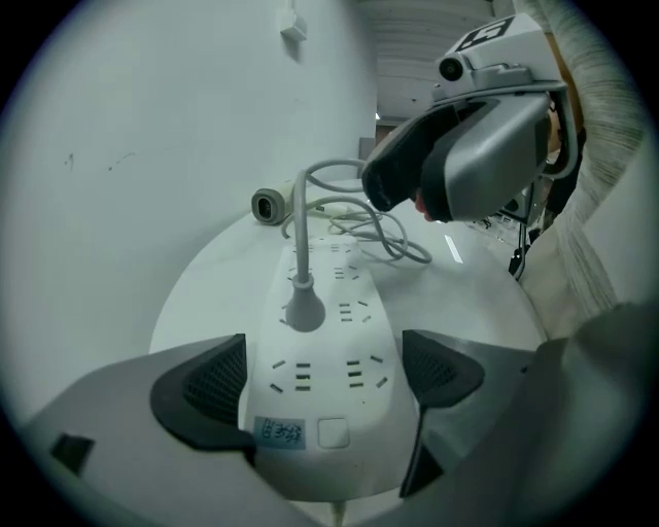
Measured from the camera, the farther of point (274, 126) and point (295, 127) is point (295, 127).
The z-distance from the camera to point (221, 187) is 27 centimetres.
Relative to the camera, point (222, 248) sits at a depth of 23 centimetres.
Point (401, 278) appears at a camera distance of 17 centimetres.
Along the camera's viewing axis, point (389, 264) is 20 centimetres out.
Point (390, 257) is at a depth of 21 centimetres.
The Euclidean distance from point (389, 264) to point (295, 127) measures 52 centimetres.
